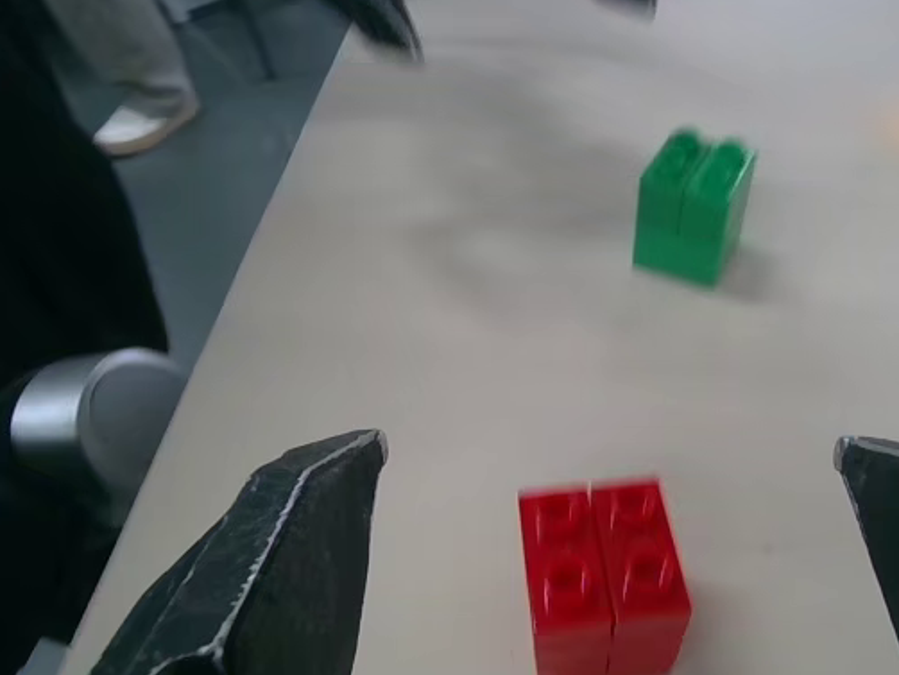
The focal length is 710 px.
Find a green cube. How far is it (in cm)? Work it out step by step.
Pixel: (697, 185)
Edges: (675, 275), (704, 144)
Apparent size = √((704 − 675)² + (275 − 144)²) = 134 px
Real size ≈ 4.5 cm
Depth = focal length × real size ÷ apparent size = 710 × 4.5 ÷ 134 = 23.8 cm
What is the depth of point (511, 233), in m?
0.270
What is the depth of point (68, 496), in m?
0.346
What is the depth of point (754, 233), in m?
0.270
